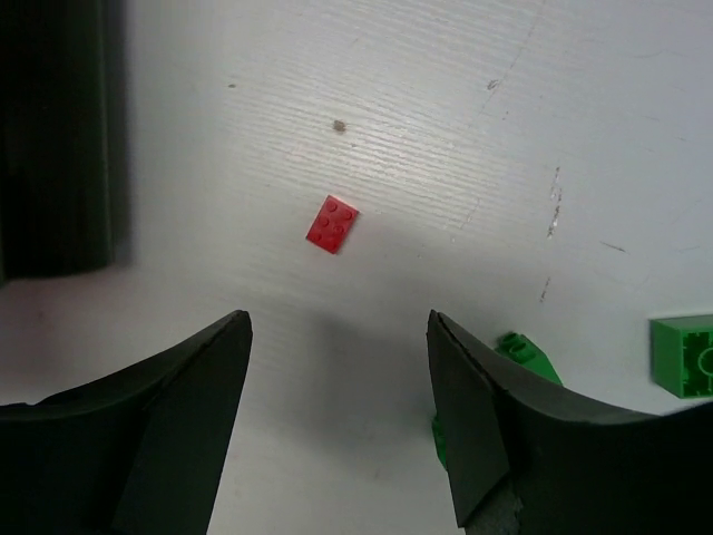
the spot at x=22, y=149 depth: 17 centimeters
distance camera to the spot at x=372, y=328: 22 centimeters
3D dist the spot at x=22, y=149 to the spot at x=530, y=154: 22 centimeters
camera range to the spot at x=339, y=167: 21 centimeters
dist the spot at x=372, y=328 to the spot at x=309, y=210: 7 centimeters
